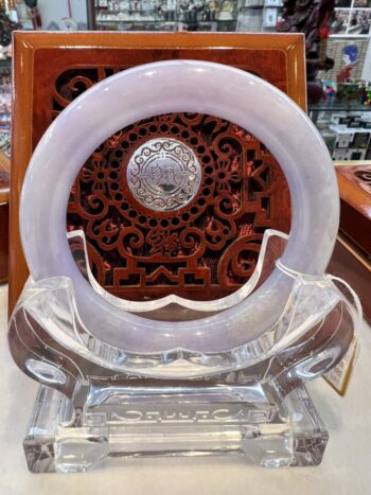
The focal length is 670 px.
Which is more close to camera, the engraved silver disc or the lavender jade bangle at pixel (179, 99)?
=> That's the lavender jade bangle.
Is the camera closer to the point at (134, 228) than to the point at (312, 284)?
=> No.
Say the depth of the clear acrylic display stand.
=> About 16.6 cm from the camera.
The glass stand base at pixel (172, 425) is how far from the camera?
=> 16.1 cm or so.
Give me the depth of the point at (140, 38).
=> Somewhere near 18.3 cm.
